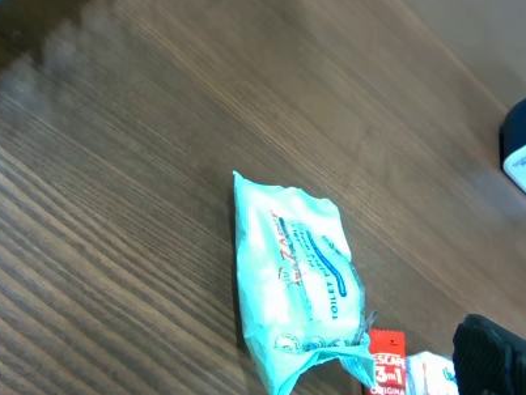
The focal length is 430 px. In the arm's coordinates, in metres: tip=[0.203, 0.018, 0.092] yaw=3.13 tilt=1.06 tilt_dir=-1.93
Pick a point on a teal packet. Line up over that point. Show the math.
Teal packet: at (306, 323)
Spot straight below the gripper: (94, 379)
Offset right in the image ≈ 0.085 m
Offset up in the image ≈ 0.027 m
Image right, in the arm's axes = (cos(yaw), sin(yaw)) = (cos(3.13), sin(3.13)) = (-1.000, 0.012)
Image up, in the arm's axes = (-sin(yaw), cos(yaw)) = (-0.012, -1.000)
Move = offset right * image right + offset up * image up = 0.085 * (-1.000, 0.012) + 0.027 * (-0.012, -1.000) = (-0.085, -0.026) m
New position = tip + move = (0.203, 0.018) + (-0.085, -0.026) = (0.118, -0.008) m
Length of the move = sqrt((-0.085)^2 + (-0.026)^2) = 0.089 m
Lined up already (within 0.02 m)? 0.089 >= 0.02, so no
